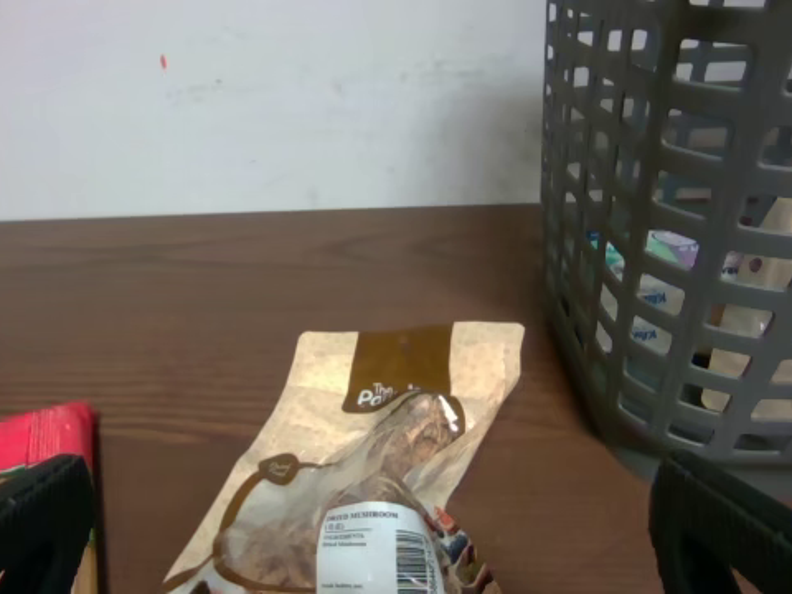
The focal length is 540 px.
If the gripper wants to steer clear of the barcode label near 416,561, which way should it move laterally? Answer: Left
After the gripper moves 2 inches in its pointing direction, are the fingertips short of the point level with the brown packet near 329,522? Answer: Yes
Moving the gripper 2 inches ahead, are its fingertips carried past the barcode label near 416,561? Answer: No
